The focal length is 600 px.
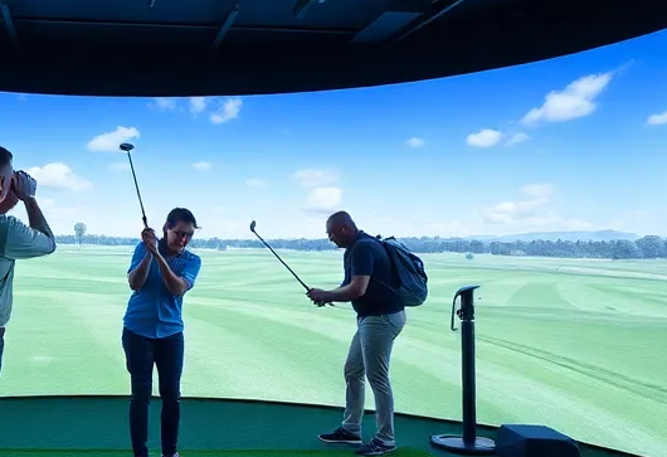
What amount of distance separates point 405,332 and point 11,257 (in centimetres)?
1709

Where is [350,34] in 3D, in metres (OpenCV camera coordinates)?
(0.05, -1.60, 5.18)

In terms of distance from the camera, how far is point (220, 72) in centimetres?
512

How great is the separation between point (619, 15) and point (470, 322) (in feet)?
7.64

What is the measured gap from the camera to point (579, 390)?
11.7 m

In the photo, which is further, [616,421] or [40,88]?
[616,421]

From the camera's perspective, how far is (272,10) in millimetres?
4601

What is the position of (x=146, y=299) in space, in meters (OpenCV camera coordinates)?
(-1.07, 0.40, 3.18)

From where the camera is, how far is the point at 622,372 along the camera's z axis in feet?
39.3

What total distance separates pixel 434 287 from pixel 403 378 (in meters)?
7.57

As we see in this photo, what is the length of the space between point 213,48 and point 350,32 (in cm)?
114

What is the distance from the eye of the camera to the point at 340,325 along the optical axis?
17.8 m

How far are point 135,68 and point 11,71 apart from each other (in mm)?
1060

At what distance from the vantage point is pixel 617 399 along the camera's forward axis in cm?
1110

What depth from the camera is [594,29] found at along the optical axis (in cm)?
488

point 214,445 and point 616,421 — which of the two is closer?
point 214,445

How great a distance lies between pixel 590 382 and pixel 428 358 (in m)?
3.26

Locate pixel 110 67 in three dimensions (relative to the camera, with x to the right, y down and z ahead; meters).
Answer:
(-1.95, -1.40, 4.85)

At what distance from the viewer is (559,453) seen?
411 cm

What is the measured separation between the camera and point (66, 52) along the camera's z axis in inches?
186
